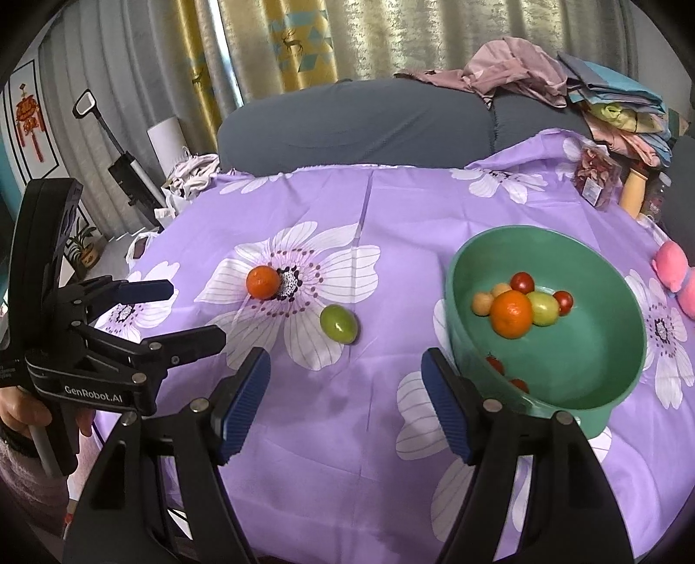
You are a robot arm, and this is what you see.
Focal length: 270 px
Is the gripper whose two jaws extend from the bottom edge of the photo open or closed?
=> It is open.
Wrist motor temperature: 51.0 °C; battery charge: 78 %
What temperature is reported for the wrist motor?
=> 51.0 °C
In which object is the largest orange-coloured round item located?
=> The largest orange-coloured round item is in the green bowl.
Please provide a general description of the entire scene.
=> A table covered with a purple floral cloth holds a green bowl containing several round, fruit-like items, while one orange-red item and one green item lie on the cloth. Black gripper jaws extend from the bottom of the view, and a hand holds another black gripper at the left. A dark grey sofa with folded fabrics on top and patterned curtains are visible in the background.
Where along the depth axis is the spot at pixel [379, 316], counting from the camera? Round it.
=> Approximately 26 cm.
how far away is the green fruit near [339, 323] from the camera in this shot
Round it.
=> Somewhere near 25 cm.
